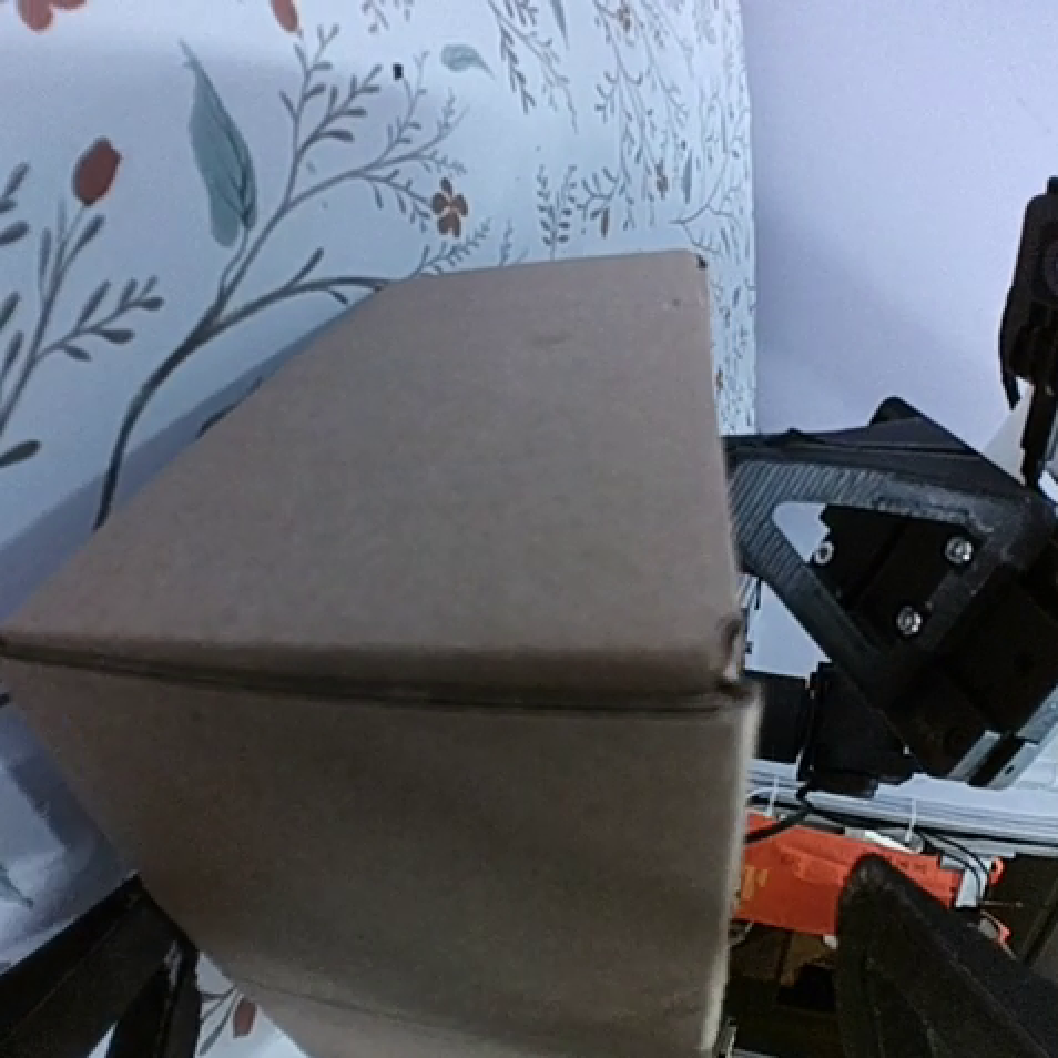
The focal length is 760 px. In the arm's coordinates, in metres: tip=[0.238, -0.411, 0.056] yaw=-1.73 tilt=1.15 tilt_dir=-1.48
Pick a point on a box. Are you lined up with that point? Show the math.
Box: at (387, 686)
Spot straight below the gripper: (222, 802)
Offset right in the image ~ -0.034 m, after correcting for the viewing angle (in raw pixels, the point is right of the landing spot)
Offset up in the image ~ 0.050 m
Image right, in the arm's axes = (cos(yaw), sin(yaw)) = (cos(-1.73), sin(-1.73)) = (-0.159, -0.987)
Image up, in the arm's axes = (-sin(yaw), cos(yaw)) = (0.987, -0.159)
Move = offset right * image right + offset up * image up = -0.034 * (-0.159, -0.987) + 0.050 * (0.987, -0.159) = (0.055, 0.026) m
New position = tip + move = (0.238, -0.411) + (0.055, 0.026) = (0.293, -0.385) m
Distance to move = sqrt(0.055**2 + 0.026**2) = 0.061 m
Lined up (within 0.02 m)? 0.061 >= 0.02, so no
